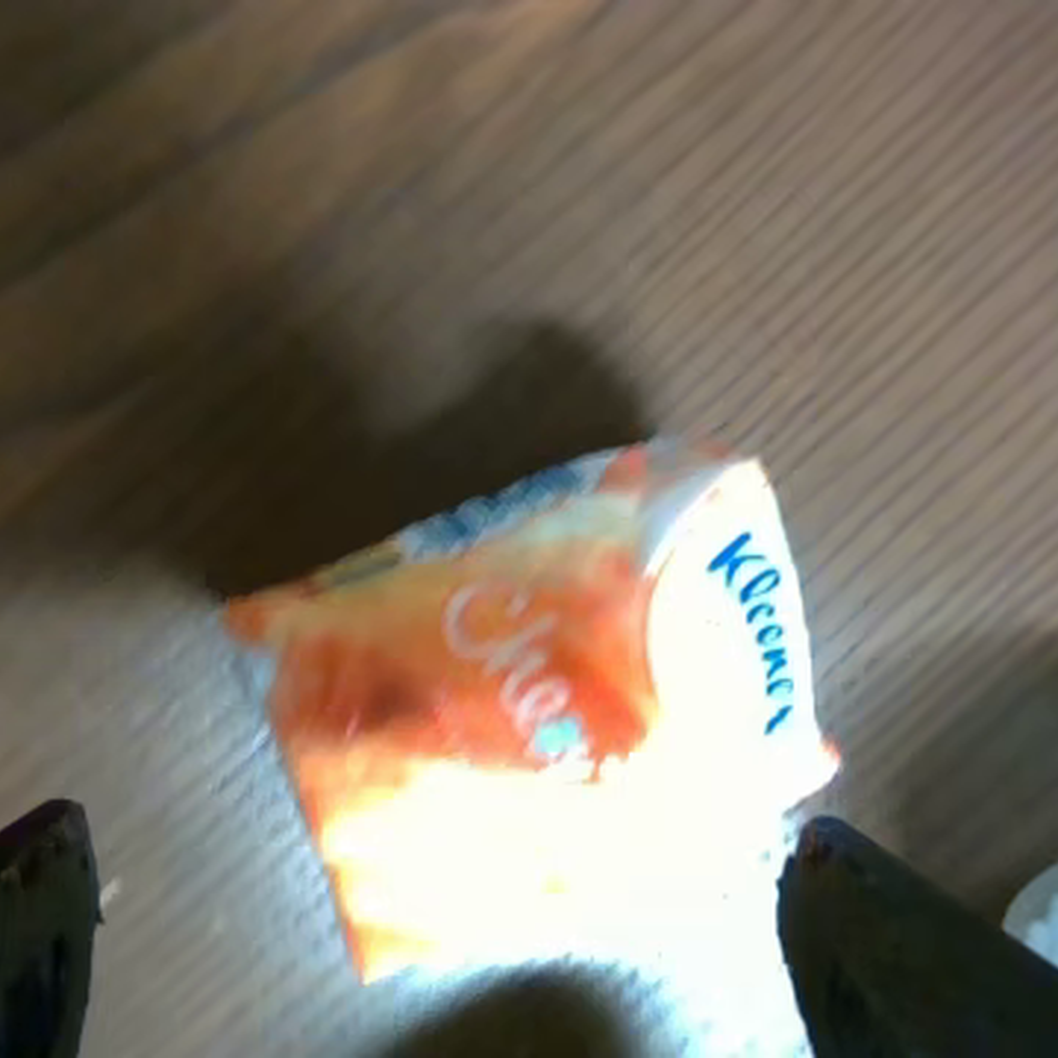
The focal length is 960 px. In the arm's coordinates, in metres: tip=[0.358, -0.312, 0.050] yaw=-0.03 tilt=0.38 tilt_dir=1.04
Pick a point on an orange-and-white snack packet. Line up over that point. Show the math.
Orange-and-white snack packet: pixel (542, 665)
Going straight down, the gripper lands at: (407, 785)
Gap right in the image ≈ 0.016 m
Gap up in the image ≈ 0.015 m
Image right, in the arm's axes = (cos(yaw), sin(yaw)) = (cos(-0.03), sin(-0.03)) = (1.000, -0.030)
Image up, in the arm's axes = (-sin(yaw), cos(yaw)) = (0.030, 1.000)
Move = gap right × image right + gap up × image up = 0.016 × (1.000, -0.030) + 0.015 × (0.030, 1.000) = (0.016, 0.015) m
New position = tip + move = (0.358, -0.312) + (0.016, 0.015) = (0.374, -0.297) m
Length of the move = √(0.016² + 0.015²) = 0.022 m
Lined up before the move (within 0.02 m)? 0.022 ≥ 0.02, so no
